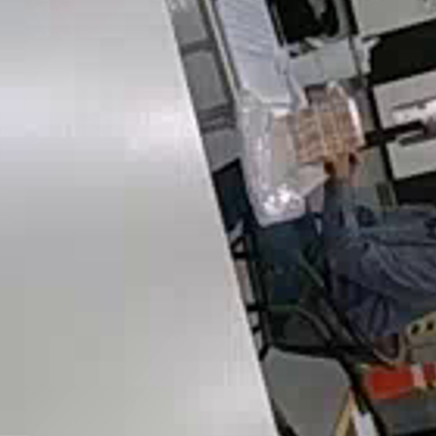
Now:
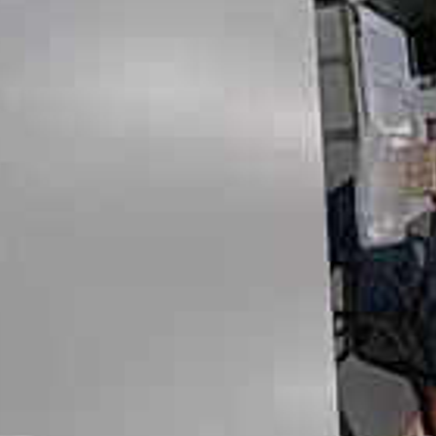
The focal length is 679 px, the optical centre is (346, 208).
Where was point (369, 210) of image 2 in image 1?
[261, 184]
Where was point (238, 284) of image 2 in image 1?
[116, 272]
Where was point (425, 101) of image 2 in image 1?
[298, 67]
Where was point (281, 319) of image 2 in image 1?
[181, 307]
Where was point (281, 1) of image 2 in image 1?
out of view
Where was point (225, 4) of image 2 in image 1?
out of view
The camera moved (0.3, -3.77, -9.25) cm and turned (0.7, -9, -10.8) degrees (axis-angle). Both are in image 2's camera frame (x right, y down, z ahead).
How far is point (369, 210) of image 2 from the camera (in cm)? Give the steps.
Match in image 1: (261, 184)
Lens distortion: small
Corrected for the turn = (261, 184) rotated by (-0.7, 9, 10.8) degrees = (373, 187)
Disparity in y = 187 − 210 = -23 px
Pixels from centre = 187 − 208 = -21 px
Depth = (focal length × move down − pixels from centre × move ahead) / disparity = (679 × (-3.77) − (-21) × (-9.25)) / (-23) = (-2559.83 − 194.25) / (-23) = -2754.08 / (-23) = 119.7 cm
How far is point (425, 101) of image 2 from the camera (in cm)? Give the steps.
Match in image 1: (298, 67)
Lens distortion: small
Corrected for the turn = (298, 67) rotated by (-0.7, 9, 10.8) degrees = (431, 79)
Disparity in y = 79 − 101 = -22 px
Pixels from centre = 79 − 208 = -129 px
Depth = (focal length × move down − pixels from centre × move ahead) / disparity = (679 × (-3.77) − (-129) × (-9.25)) / (-22) = (-2559.83 − 1193.25) / (-22) = -3753.08 / (-22) = 170.6 cm
